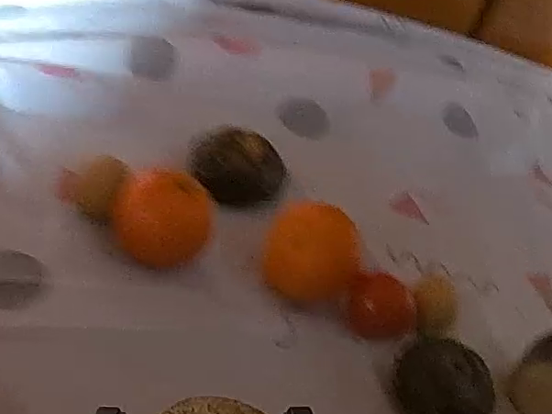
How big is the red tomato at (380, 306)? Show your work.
True size ~ 2.6 cm
Endpoints: (380, 273), (380, 338)
Size in pixels = 338 - 273 = 65 px
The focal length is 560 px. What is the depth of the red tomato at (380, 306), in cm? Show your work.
Depth = focal length * true size / size in pixels = 560 * 2.6 / 65 = 22.4 cm
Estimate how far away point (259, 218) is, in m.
0.266
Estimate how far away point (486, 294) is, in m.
0.269
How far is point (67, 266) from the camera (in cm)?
21.3
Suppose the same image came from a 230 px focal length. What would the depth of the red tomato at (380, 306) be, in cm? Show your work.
Depth = focal length * true size / size in pixels = 230 * 2.6 / 65 = 9.2 cm
